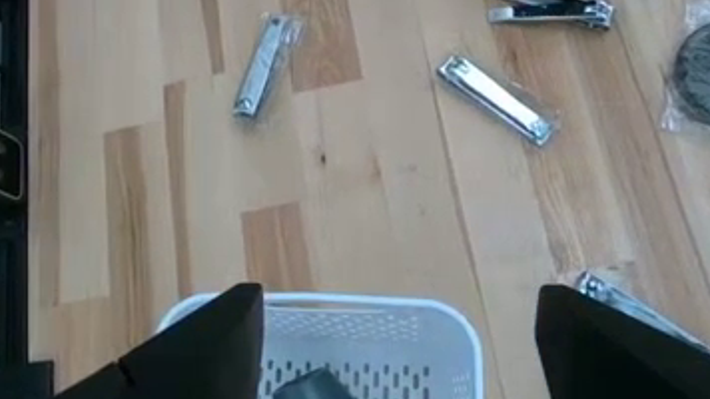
1. How far off is point (x=196, y=184) from whoever took this picture?
41.6 cm from the camera.
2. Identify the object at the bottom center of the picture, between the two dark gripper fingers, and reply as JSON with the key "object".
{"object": "white plastic basket"}
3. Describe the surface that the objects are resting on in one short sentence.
The objects are resting on a light wooden surface made of planks in varying tones.
4. Find the distance between point (x=348, y=104) and the basket at (x=322, y=310).
Close to 15.7 cm.
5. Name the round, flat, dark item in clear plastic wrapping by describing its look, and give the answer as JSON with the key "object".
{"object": "dark round disc-like item in clear wrapping"}
